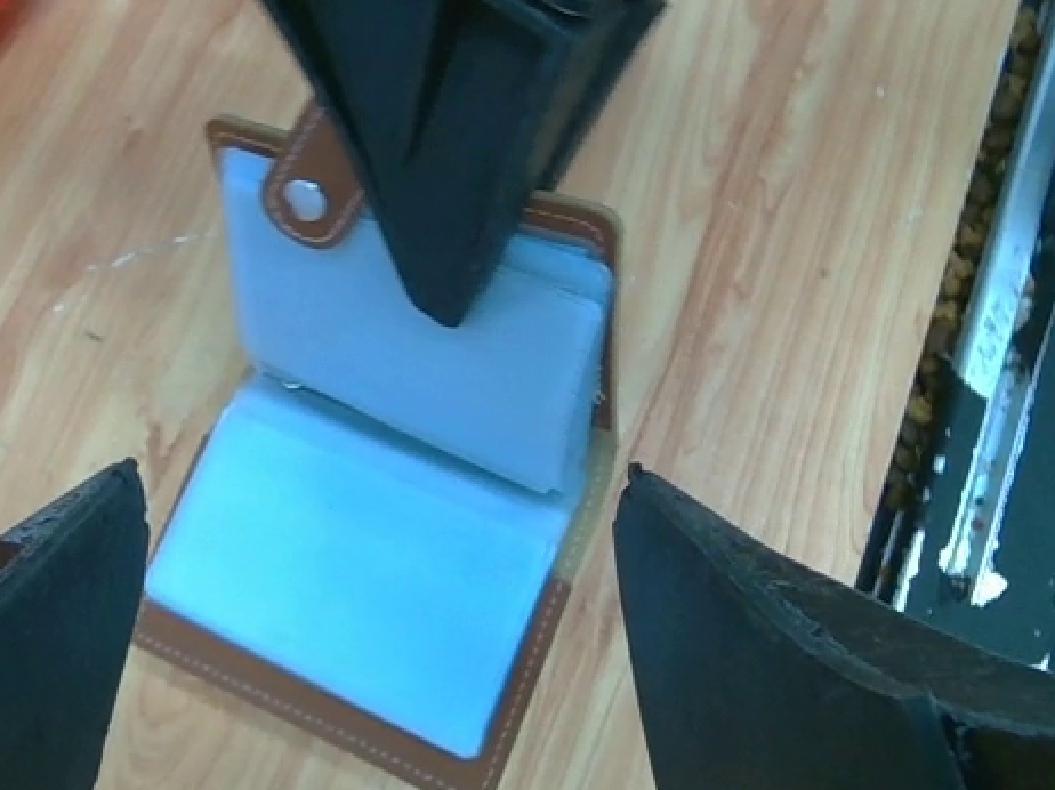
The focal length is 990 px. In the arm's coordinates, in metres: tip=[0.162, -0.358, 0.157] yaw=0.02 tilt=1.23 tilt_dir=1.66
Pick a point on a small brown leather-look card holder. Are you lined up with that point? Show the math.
Small brown leather-look card holder: pixel (377, 533)
Spot straight below the gripper: (445, 565)
Offset right in the picture ≈ -0.016 m
Offset up in the picture ≈ 0.008 m
Picture right, in the arm's axes = (cos(yaw), sin(yaw)) = (cos(0.02), sin(0.02)) = (1.000, 0.020)
Picture up, in the arm's axes = (-sin(yaw), cos(yaw)) = (-0.020, 1.000)
Move = offset right · picture right + offset up · picture up = -0.016 · (1.000, 0.020) + 0.008 · (-0.020, 1.000) = (-0.016, 0.008) m
Target = tip + move = (0.162, -0.358) + (-0.016, 0.008) = (0.146, -0.350) m
Distance to move = √((-0.016)² + 0.008²) = 0.018 m
Lined up (within 0.02 m)? 0.018 < 0.02, so yes
